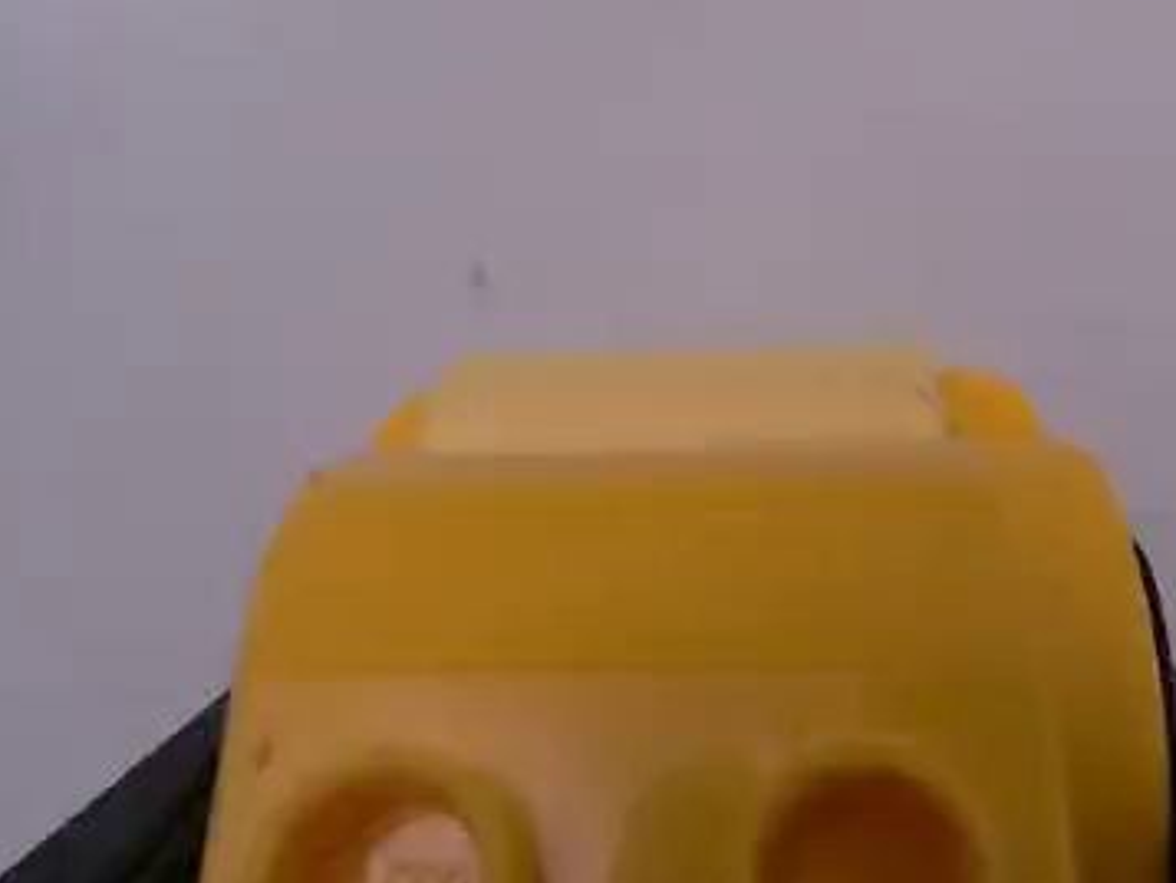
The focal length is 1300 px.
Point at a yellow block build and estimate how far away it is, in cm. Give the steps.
Location: (693, 703)
Opposite edges: (232, 700), (1157, 700)
Apparent span = 1157 - 232 = 925 px
True span ≈ 5.1 cm
Depth = focal length × true span / apparent span = 1300 × 5.1 / 925 = 7.2 cm
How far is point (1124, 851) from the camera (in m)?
0.066
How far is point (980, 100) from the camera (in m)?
0.133
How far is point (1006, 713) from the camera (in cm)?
6.9
